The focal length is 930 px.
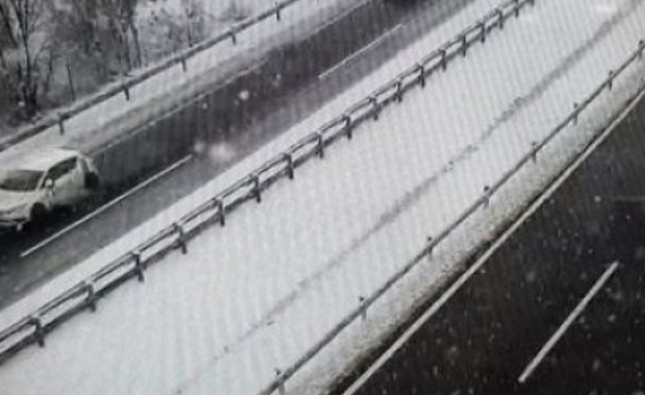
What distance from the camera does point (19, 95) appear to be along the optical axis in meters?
31.4

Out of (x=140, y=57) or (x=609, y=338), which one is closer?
(x=609, y=338)

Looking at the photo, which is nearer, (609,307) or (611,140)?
(609,307)

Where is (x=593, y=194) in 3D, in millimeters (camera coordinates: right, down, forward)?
(6492, -65, 22091)

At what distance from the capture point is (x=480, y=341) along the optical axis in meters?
17.3

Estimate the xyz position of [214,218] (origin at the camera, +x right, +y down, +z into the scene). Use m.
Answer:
(-2.59, 0.51, 22.35)

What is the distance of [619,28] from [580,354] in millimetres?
18450

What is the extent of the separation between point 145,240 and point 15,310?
11.7 feet

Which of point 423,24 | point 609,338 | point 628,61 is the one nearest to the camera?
point 609,338

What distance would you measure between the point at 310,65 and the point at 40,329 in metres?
16.1

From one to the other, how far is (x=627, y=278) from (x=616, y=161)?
551 cm

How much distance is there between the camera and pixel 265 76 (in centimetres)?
3126

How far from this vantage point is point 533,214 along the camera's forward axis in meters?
21.6

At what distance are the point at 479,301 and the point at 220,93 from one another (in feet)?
47.3

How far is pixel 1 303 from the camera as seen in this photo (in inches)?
804

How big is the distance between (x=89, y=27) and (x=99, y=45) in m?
0.77

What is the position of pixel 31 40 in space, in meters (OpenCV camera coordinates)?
(-10.67, -5.75, 33.82)

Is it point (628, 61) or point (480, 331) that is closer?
point (480, 331)

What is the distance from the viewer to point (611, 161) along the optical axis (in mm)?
23441

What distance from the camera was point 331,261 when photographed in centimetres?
2071

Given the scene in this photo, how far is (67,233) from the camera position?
2305cm

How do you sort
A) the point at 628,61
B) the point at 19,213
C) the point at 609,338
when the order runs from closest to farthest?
the point at 609,338
the point at 19,213
the point at 628,61

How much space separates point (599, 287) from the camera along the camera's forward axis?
1851cm
